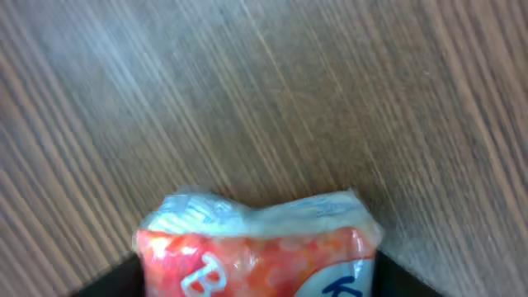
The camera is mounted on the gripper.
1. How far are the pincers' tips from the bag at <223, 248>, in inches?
around 1.3 in
